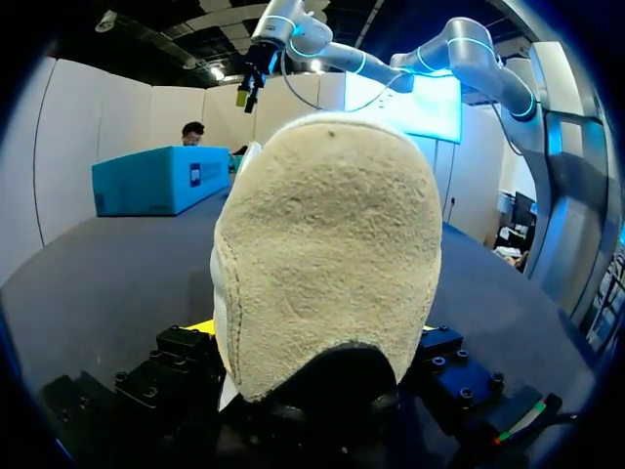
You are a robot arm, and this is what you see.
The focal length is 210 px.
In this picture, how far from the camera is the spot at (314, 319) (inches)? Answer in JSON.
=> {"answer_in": 1.9}
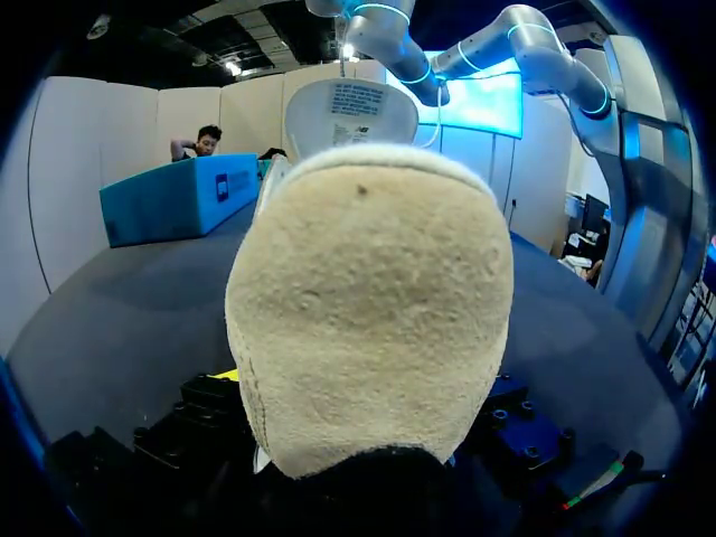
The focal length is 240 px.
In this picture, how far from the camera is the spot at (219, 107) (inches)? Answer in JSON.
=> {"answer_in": 75.3}
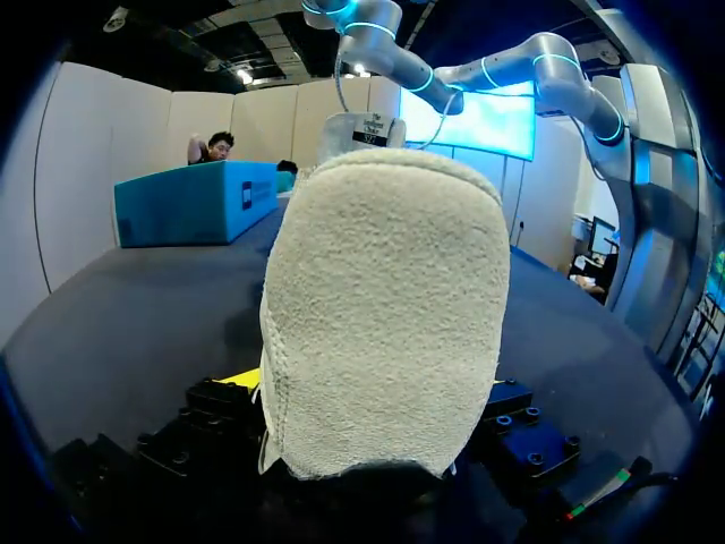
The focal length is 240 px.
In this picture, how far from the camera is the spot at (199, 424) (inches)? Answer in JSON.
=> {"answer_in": 1.9}
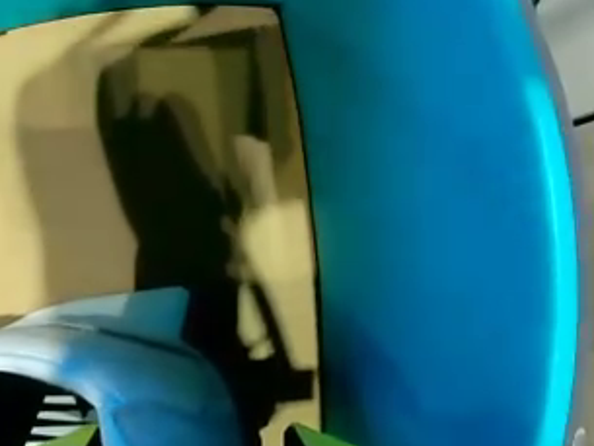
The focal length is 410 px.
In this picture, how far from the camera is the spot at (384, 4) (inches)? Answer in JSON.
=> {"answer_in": 4.4}
